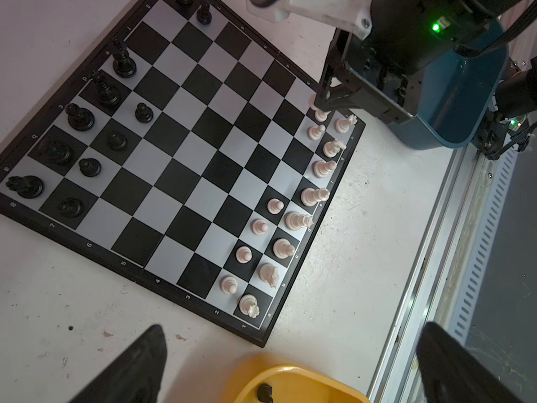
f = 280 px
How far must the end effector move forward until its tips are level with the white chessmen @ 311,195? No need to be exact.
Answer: Something like 22 centimetres.
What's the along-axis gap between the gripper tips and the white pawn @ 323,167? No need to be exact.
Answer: Estimated 24 centimetres.
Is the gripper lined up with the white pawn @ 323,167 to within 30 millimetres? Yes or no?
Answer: no
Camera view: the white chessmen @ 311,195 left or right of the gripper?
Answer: My answer: right.
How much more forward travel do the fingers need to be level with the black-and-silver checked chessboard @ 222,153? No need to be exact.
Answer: Still 22 centimetres.
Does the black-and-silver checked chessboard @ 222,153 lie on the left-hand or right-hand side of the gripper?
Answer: That's left.
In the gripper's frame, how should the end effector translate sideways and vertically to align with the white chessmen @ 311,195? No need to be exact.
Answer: To line the gripper up with the white chessmen @ 311,195 in its own frame, it should move 3 centimetres right and 7 centimetres down.
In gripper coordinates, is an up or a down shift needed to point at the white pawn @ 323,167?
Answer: For pointing at the white pawn @ 323,167, the required vertical shift in the tool frame is down.
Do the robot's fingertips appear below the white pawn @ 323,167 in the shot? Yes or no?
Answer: Yes.
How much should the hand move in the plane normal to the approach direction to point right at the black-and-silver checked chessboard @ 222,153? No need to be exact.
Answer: It's 7 centimetres left and 2 centimetres down in the gripper's frame.
